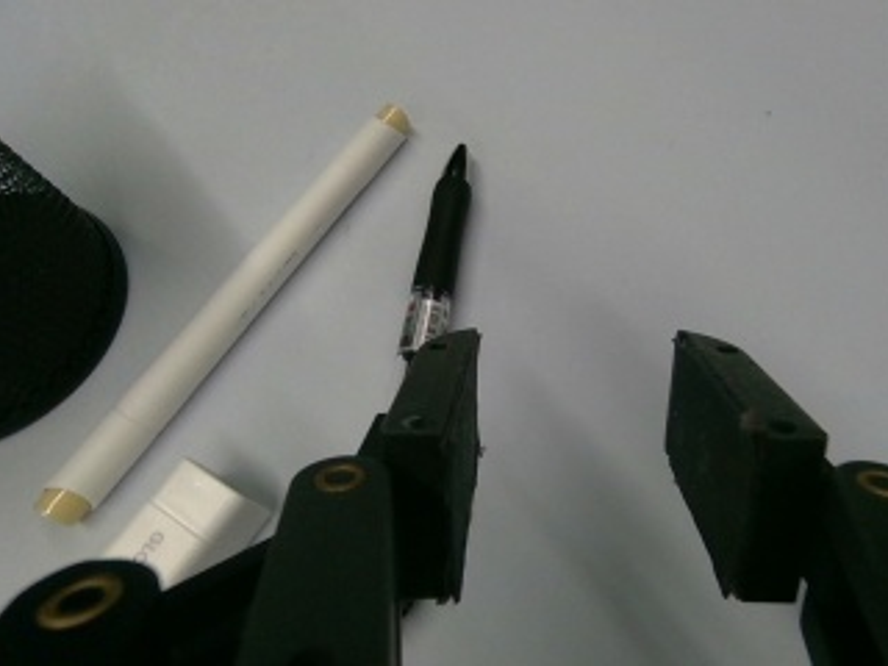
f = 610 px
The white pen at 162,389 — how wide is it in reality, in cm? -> 1.2 cm
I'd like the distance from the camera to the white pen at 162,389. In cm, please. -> 15.6 cm
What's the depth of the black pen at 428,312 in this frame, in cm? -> 16.3 cm
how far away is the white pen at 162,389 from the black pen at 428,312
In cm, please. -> 7.2 cm
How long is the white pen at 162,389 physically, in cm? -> 14.7 cm
